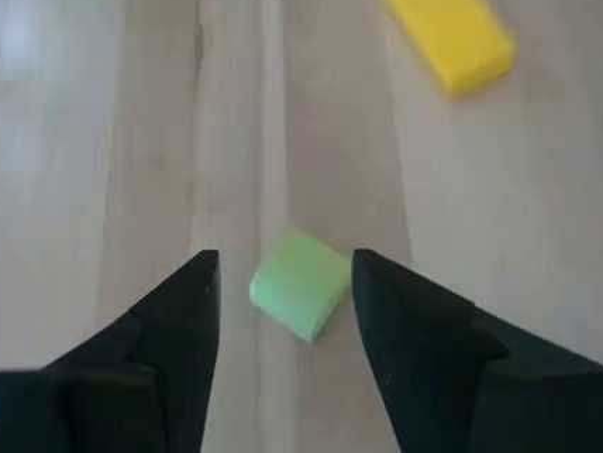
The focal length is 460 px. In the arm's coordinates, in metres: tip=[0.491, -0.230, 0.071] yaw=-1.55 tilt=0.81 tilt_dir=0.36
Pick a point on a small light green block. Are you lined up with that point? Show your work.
Small light green block: at (300, 285)
Going straight down, the gripper lands at: (339, 318)
Offset right in the picture: about -0.013 m
Offset up in the picture: about 0.012 m
Picture right, in the arm's axes = (cos(yaw), sin(yaw)) = (cos(-1.55), sin(-1.55)) = (0.021, -1.000)
Picture up, in the arm's axes = (-sin(yaw), cos(yaw)) = (1.000, 0.021)
Move = offset right * picture right + offset up * picture up = -0.013 * (0.021, -1.000) + 0.012 * (1.000, 0.021) = (0.012, 0.013) m
Goal = tip + move = (0.491, -0.230) + (0.012, 0.013) = (0.503, -0.217) m
Distance to move = sqrt(0.012^2 + 0.013^2) = 0.018 m
Lined up (within 0.02 m)? 0.018 < 0.02, so yes
